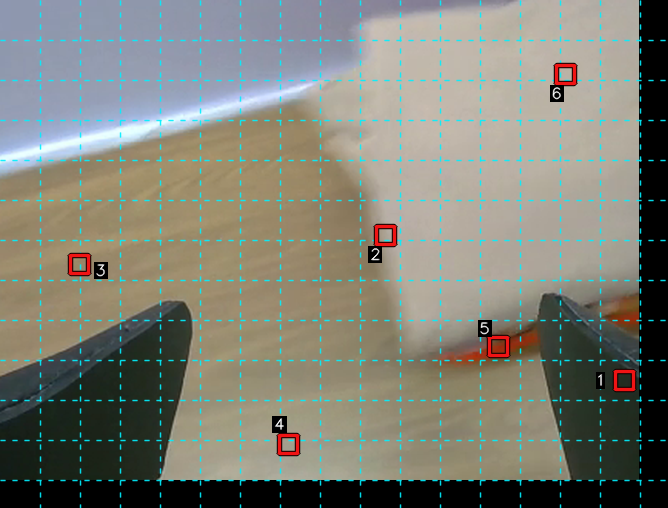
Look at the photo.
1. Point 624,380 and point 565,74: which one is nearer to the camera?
Point 624,380 is closest.
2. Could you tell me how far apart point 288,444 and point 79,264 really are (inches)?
Approximately 10.5 inches.
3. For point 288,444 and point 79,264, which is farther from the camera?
Point 79,264, it's more distant.
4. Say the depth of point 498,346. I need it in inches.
The camera is 15.9 inches from point 498,346.
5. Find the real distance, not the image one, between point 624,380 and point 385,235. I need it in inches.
That's roughly 10.5 inches.
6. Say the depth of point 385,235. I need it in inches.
I'd estimate 14.1 inches.
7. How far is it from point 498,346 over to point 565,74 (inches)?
Roughly 7.2 inches in a straight line.
